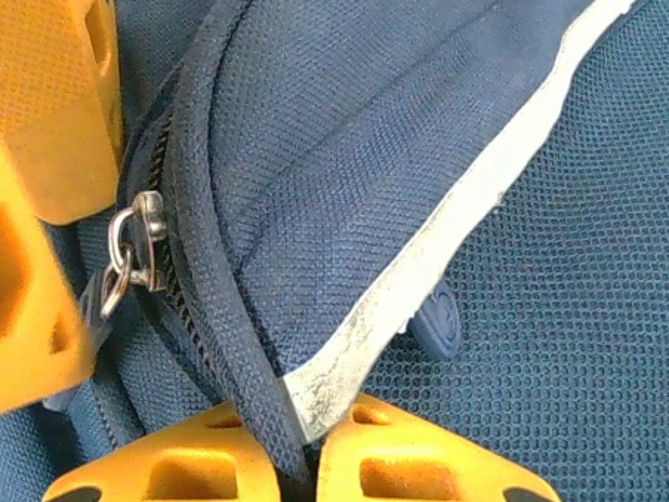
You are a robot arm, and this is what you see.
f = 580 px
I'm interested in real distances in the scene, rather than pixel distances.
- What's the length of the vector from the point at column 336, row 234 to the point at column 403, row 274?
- 12 mm
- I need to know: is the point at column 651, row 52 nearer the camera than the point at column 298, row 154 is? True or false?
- false
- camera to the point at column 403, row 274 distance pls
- 93 mm
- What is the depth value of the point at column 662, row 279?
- 132 mm
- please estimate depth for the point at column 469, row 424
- 110 mm
